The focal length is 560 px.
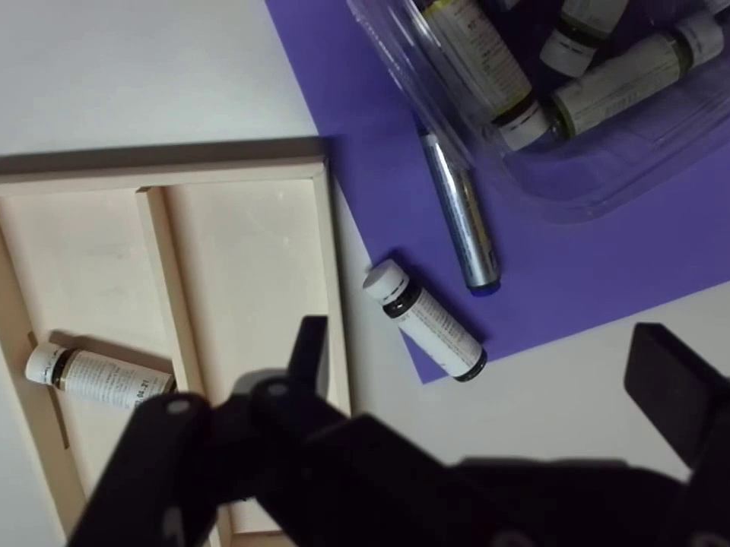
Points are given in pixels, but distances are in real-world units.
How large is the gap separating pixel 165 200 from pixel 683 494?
265 millimetres

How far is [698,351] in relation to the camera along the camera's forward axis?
0.33 m

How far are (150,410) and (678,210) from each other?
28.3cm

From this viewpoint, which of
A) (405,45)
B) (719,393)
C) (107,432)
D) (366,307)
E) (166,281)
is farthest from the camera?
(107,432)

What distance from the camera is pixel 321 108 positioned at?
10.63 inches

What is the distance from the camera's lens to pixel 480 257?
0.924 feet

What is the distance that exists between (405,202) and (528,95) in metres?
0.08

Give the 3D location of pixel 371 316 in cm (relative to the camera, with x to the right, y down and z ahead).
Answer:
(0.4, 2.4, 31.4)

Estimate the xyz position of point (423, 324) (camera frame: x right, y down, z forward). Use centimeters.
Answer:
(3.0, 2.6, 28.8)

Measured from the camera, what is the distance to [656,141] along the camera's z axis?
25.3cm

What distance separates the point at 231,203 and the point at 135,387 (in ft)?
0.37

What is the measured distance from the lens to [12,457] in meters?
0.35

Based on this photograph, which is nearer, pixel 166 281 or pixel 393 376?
pixel 166 281

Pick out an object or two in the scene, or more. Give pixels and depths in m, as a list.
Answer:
- purple mat (649, 265): 0.303 m
- loose white-capped bottle (435, 330): 0.290 m

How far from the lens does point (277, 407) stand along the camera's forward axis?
0.11 meters

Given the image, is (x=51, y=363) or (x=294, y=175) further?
(x=51, y=363)

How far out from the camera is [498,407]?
0.34 meters

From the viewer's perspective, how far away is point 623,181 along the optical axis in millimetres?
228
